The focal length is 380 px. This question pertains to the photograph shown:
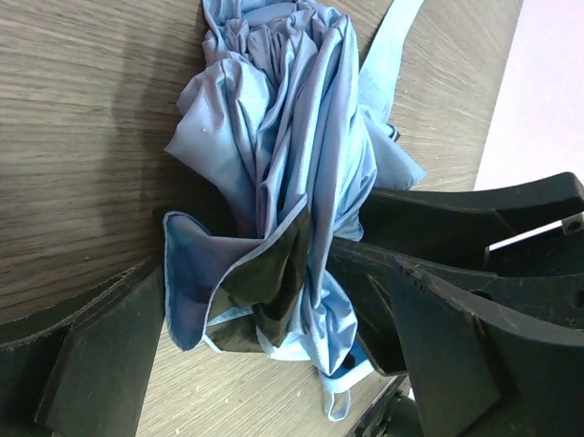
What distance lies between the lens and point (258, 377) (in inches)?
9.34

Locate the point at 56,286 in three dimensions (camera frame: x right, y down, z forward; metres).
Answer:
(-0.077, 0.022, 0.121)

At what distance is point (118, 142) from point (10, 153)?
0.032 m

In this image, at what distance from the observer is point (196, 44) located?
14.1cm

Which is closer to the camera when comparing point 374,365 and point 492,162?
point 374,365

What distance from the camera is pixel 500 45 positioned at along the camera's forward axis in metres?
0.541

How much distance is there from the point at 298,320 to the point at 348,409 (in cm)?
29.8

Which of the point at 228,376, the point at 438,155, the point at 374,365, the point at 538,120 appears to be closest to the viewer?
the point at 374,365

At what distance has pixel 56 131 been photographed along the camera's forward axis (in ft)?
0.361

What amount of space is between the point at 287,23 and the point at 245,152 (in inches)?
2.14

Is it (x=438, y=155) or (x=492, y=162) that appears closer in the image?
(x=438, y=155)

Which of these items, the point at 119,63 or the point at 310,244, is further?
the point at 310,244

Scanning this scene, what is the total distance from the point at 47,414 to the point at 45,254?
61 mm

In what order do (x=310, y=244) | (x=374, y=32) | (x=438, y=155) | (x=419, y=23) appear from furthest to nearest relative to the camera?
(x=438, y=155), (x=419, y=23), (x=374, y=32), (x=310, y=244)

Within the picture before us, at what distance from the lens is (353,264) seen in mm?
164

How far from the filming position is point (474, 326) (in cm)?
8.4

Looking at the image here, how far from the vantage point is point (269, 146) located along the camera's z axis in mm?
134

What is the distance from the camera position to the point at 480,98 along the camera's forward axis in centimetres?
52.4

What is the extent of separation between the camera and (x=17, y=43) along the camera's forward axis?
0.098 m

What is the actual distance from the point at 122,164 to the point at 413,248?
151 mm

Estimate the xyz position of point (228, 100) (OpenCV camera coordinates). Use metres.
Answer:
(-0.021, -0.039, 0.126)

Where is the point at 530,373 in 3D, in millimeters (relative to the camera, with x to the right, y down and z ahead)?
(42, 27, 65)

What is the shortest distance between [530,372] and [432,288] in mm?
44
